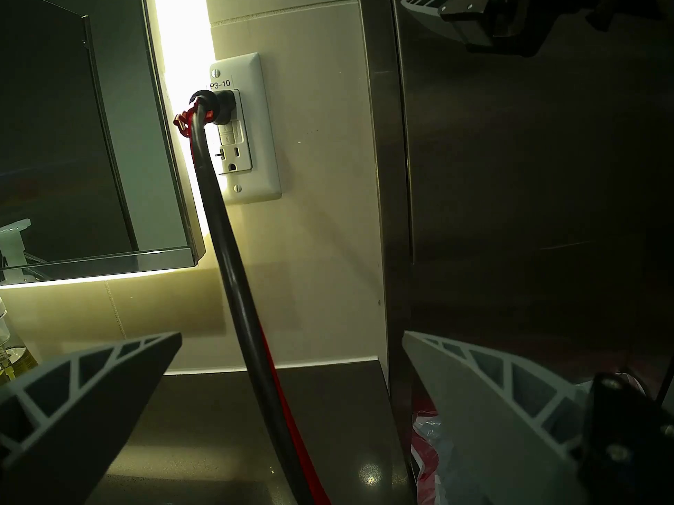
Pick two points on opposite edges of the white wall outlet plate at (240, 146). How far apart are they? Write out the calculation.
Physical size ≈ 12.0 cm
Opposite edges: (227, 59), (250, 201)
Size in the image = √((250 − 227)² + (201 − 59)²) = 144 px
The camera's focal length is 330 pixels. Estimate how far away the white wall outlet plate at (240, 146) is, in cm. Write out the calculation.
Distance from the camera = focal length × physical size ÷ size in the image = 330 × 12.0 ÷ 144 = 27.5 cm
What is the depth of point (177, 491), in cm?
23.4
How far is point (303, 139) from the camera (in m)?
0.284
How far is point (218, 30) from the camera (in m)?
0.261
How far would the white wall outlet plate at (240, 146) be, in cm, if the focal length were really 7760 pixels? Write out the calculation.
Distance from the camera = focal length × physical size ÷ size in the image = 7760 × 12.0 ÷ 144 = 646.7 cm
